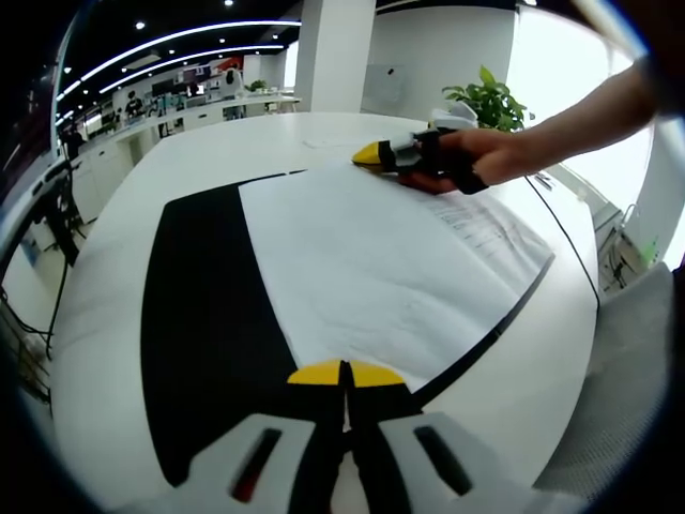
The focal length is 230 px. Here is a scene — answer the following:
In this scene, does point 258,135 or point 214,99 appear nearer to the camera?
point 258,135

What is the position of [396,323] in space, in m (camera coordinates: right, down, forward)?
(0.034, 0.044, 0.143)

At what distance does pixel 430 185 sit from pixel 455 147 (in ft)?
0.210

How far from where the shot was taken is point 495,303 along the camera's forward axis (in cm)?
15.8

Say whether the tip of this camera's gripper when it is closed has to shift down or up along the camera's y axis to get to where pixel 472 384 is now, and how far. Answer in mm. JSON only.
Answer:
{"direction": "down", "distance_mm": 26}

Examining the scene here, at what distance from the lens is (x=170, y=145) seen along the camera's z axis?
0.493 metres

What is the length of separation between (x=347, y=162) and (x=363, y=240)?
222 millimetres

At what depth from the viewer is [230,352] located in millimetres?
117

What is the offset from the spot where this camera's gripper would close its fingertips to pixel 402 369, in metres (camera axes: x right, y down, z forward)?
(0.031, 0.009, 0.004)

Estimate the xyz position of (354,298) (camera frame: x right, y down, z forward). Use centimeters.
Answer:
(0.7, 2.9, 15.6)

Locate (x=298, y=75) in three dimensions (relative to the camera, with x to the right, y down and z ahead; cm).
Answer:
(-61.9, -239.8, 221.6)

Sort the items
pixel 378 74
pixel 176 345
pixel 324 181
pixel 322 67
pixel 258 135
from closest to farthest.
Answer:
1. pixel 176 345
2. pixel 324 181
3. pixel 258 135
4. pixel 322 67
5. pixel 378 74

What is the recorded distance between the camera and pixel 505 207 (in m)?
0.333

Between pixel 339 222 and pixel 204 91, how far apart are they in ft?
16.784

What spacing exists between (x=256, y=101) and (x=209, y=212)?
2.328m

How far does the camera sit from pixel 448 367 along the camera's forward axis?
0.402ft

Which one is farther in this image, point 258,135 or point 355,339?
point 258,135

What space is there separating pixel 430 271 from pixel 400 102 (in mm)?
3284

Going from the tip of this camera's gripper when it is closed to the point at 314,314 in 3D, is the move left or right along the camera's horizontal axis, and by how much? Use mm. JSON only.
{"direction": "left", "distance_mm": 24}

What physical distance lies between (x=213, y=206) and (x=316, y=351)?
211 mm

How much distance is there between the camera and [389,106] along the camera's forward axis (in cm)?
273.1

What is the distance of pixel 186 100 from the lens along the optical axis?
2371 millimetres

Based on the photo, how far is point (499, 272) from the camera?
18.5 cm

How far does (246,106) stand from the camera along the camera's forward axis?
3.506 meters

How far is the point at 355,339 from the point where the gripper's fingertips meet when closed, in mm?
19

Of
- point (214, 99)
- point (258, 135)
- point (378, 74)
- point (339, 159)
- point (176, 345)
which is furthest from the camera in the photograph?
point (214, 99)

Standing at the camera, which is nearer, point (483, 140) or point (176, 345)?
point (176, 345)
